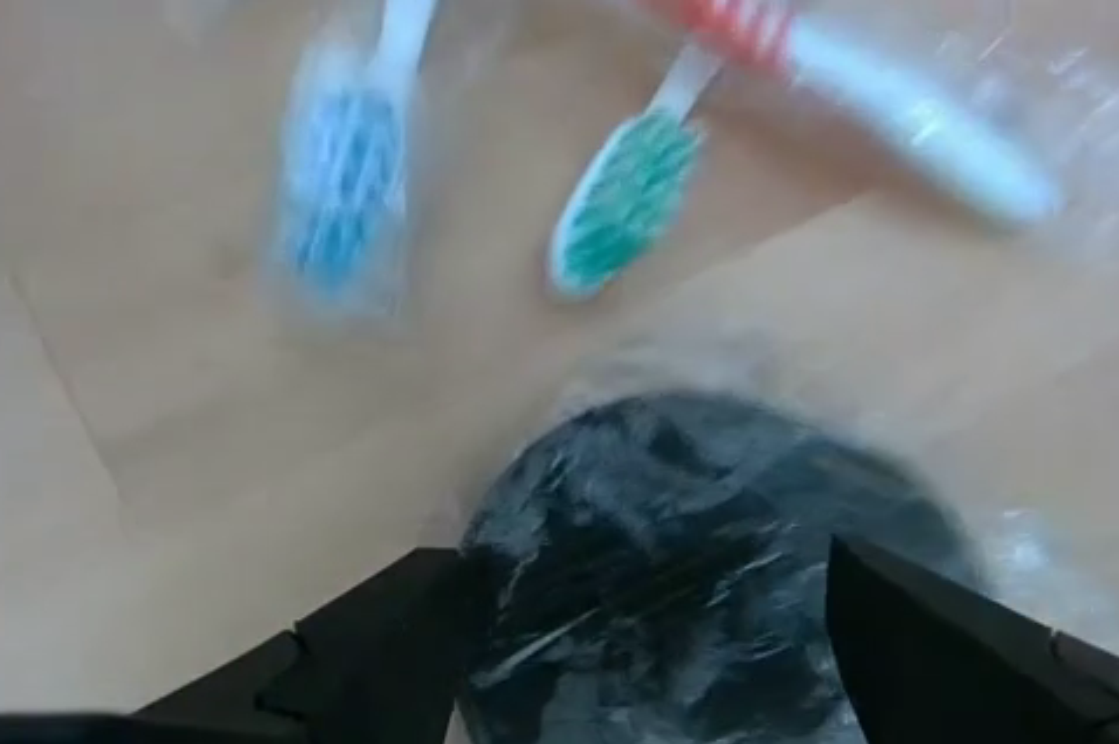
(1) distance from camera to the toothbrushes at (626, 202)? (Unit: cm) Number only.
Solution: 12
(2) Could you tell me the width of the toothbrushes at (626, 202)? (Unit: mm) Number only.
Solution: 15
